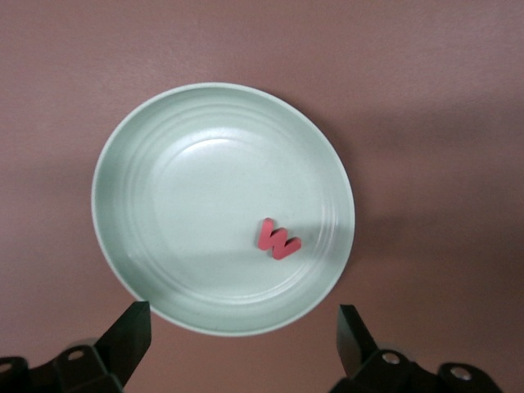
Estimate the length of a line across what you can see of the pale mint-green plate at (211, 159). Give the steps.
Real size ≈ 19.6 cm
Edges: (116, 129), (330, 289)
Size in the image = √((330 - 116)² + (289 - 129)²) = 267 px
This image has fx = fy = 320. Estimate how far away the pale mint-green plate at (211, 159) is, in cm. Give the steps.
Distance from the camera = focal length · real size / size in the image = 320 · 19.6 / 267 = 23.5 cm
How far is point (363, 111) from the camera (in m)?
0.232
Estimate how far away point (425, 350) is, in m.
0.284
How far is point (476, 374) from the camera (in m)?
0.094
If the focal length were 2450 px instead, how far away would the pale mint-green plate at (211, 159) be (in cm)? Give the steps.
Distance from the camera = focal length · real size / size in the image = 2450 · 19.6 / 267 = 179.9 cm
